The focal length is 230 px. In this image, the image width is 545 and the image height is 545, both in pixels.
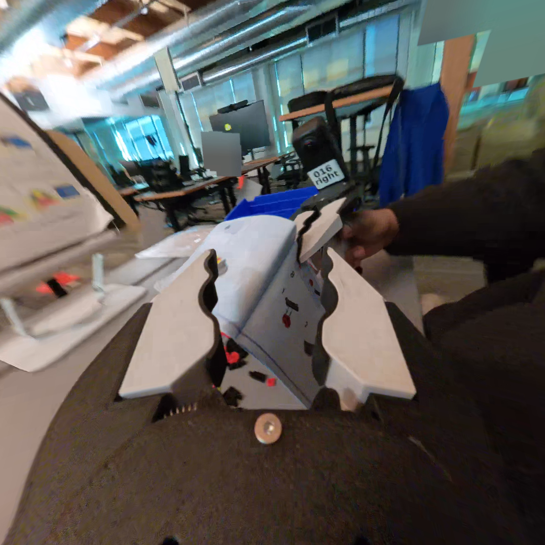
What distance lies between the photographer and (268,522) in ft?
0.13

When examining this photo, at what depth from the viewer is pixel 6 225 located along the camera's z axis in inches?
12.90

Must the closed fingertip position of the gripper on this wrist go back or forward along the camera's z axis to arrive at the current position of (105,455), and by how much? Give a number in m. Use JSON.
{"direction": "back", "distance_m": 0.104}

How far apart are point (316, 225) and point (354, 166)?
8.405 ft

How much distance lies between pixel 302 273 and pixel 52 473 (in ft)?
0.57

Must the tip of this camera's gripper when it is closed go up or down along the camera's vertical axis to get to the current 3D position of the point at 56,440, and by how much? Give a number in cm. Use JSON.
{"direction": "down", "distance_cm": 5.2}

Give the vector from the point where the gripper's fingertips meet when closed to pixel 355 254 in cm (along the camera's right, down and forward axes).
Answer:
(10.0, -0.7, 12.2)

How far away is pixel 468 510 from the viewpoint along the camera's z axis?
0.131ft

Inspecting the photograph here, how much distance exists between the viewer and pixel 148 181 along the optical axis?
2.70 meters

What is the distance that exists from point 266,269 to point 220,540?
13.7 centimetres

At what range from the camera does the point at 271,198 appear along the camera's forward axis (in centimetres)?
68.4

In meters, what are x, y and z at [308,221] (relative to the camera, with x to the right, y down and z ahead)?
(0.041, -0.057, 0.256)

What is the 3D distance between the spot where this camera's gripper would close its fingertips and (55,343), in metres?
0.48

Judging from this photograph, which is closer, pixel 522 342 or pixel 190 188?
pixel 522 342

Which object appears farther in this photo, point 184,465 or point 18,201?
point 18,201

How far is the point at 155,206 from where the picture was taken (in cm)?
381.3

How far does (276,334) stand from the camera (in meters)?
0.16

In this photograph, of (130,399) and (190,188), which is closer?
(130,399)

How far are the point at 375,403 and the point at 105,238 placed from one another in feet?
1.61

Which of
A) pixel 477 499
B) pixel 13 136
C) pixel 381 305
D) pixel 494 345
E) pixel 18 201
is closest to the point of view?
pixel 477 499

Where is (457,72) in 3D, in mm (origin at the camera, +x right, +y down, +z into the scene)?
(1574, -1699, 1940)

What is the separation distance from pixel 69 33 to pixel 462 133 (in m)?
6.89

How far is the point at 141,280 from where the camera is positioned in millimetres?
577

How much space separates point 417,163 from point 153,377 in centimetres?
209.9

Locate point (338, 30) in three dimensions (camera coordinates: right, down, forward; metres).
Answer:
(1.376, -5.072, 4.787)

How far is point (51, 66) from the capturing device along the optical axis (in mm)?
4789

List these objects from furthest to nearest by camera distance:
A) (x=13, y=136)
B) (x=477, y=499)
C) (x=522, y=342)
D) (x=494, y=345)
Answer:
(x=13, y=136), (x=494, y=345), (x=522, y=342), (x=477, y=499)
